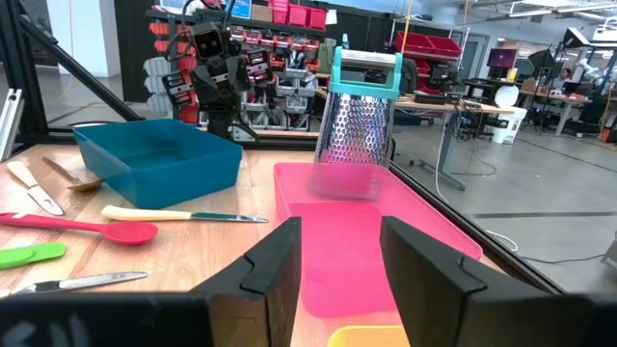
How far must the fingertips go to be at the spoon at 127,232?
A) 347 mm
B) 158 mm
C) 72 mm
A)
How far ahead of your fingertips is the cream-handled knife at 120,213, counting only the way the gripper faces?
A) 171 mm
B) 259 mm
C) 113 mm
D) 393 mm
B)
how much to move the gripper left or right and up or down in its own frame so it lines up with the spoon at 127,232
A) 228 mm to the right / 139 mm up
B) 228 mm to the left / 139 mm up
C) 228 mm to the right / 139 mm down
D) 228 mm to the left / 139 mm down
D)
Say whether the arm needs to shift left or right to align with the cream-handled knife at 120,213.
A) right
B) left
B)
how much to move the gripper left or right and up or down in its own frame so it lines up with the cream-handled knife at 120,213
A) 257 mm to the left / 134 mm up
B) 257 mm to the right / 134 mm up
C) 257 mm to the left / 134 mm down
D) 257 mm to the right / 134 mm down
C)
